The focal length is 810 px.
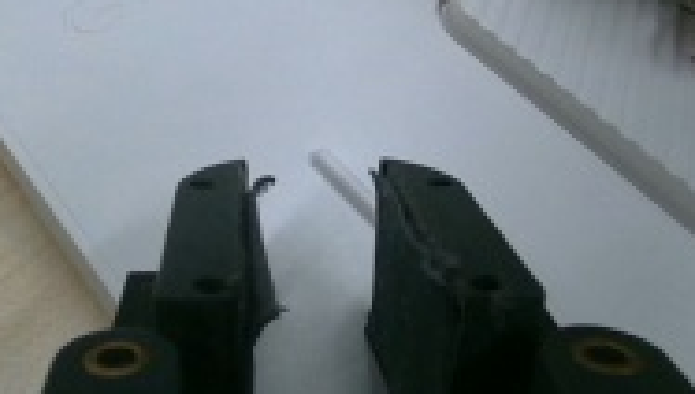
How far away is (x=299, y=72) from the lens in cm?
13.9

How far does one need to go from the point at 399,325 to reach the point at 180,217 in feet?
0.088

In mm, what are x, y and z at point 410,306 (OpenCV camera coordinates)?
(6, 11, 85)

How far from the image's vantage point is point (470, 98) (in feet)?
0.457

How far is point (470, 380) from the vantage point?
76 mm

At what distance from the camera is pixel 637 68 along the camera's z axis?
14.2 cm

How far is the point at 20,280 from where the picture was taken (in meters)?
0.123

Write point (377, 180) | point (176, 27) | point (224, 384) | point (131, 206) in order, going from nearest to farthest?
point (224, 384) → point (377, 180) → point (131, 206) → point (176, 27)

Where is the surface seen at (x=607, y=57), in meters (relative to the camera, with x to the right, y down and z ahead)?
(0.044, -0.024, 0.142)

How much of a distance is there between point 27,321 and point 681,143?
0.345 ft

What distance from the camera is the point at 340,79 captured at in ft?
0.455

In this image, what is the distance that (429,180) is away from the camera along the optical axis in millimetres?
94

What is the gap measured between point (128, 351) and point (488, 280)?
3.3 cm

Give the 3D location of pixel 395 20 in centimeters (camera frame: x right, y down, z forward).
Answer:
(0.8, -3.2, 14.9)

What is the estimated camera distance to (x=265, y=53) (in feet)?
0.461

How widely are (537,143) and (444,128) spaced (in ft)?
0.049

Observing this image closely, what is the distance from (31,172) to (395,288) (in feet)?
0.210

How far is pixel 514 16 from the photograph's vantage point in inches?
5.76

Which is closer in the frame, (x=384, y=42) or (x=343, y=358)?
(x=343, y=358)

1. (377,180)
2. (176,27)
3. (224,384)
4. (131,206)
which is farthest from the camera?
(176,27)

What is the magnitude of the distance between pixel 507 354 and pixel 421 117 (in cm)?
6.6

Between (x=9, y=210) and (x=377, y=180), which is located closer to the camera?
(x=377, y=180)

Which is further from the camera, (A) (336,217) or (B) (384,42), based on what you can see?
(B) (384,42)
